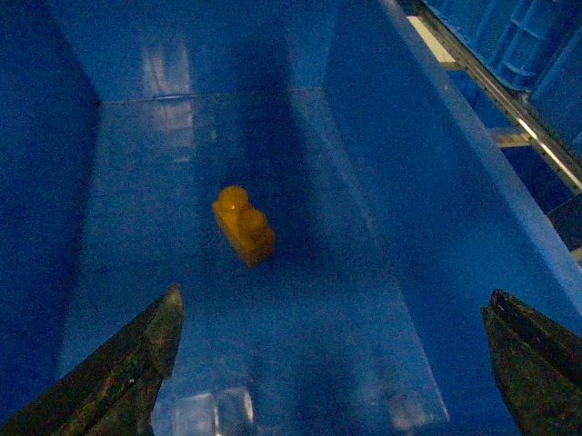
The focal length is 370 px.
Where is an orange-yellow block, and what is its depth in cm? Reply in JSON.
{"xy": [243, 222], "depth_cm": 33.6}
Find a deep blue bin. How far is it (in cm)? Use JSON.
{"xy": [318, 104], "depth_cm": 50.9}
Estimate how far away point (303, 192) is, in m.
0.424
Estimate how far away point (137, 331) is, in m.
0.081
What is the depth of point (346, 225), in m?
0.399
